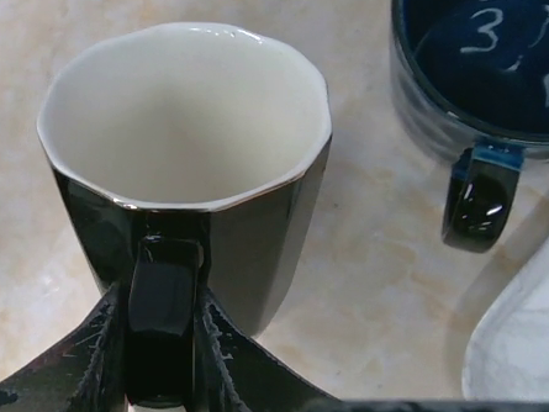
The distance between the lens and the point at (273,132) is 7 in.
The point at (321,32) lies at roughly 11 in from the camera.
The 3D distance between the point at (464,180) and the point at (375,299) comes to 4 in.
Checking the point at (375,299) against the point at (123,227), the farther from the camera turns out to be the point at (375,299).
